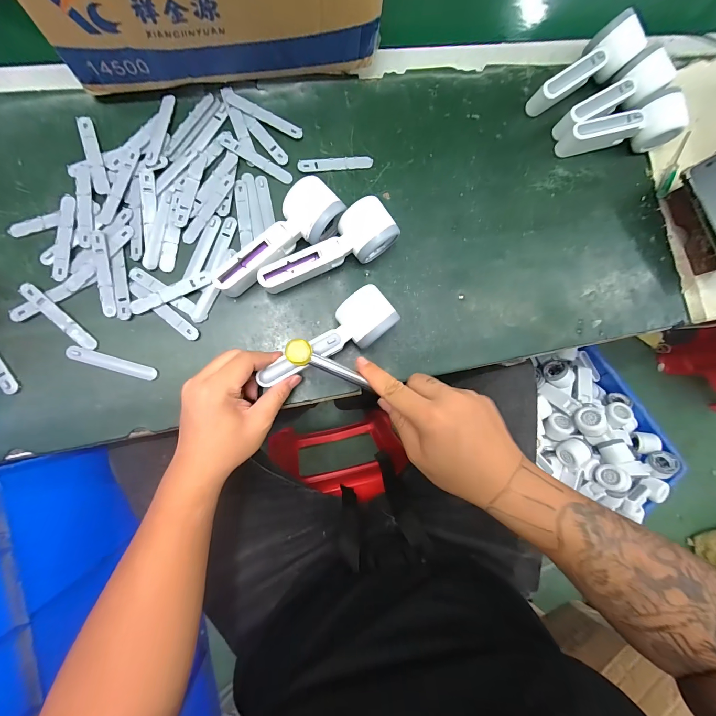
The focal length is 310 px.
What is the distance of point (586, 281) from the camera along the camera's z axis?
17.13 inches

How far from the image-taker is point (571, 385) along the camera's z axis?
2.651ft

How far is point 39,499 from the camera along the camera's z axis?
33.2 centimetres

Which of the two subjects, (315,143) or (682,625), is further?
(315,143)

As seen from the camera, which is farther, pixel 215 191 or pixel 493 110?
pixel 493 110

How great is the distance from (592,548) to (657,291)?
0.408m

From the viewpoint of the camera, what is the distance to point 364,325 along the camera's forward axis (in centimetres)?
35.4

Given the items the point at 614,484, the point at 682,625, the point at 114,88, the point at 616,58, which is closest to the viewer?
the point at 682,625

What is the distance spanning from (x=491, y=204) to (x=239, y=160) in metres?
0.330

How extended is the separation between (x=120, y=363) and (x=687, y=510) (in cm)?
194.3

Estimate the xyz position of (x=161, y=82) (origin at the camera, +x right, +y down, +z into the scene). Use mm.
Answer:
(-221, -311, 353)

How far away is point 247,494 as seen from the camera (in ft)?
1.333

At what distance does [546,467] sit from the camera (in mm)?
726

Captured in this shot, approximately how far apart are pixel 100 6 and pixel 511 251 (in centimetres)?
48.9

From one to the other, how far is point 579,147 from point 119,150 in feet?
1.891

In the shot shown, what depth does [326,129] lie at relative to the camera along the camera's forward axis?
0.404 metres

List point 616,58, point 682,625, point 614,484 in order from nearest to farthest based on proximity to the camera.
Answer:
point 682,625
point 616,58
point 614,484

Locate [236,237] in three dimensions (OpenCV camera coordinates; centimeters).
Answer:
(-14.6, -14.6, 37.8)

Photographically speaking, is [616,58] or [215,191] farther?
[616,58]

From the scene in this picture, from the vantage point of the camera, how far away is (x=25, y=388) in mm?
337

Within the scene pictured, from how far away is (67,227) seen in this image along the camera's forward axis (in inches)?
13.70

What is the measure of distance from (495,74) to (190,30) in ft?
1.253

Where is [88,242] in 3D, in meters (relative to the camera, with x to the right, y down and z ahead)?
(-0.301, -0.129, 0.349)
